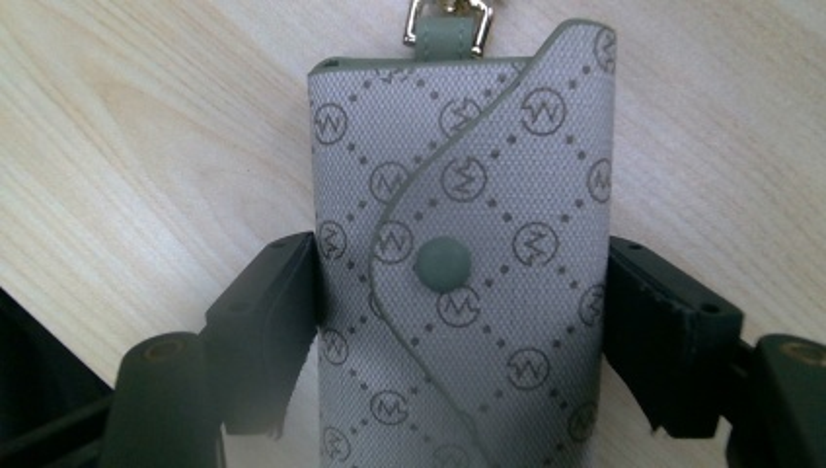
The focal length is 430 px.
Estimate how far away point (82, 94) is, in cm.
11.8
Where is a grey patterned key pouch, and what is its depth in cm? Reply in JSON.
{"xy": [462, 143], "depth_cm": 7.8}
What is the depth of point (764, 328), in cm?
10.1
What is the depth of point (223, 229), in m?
0.12
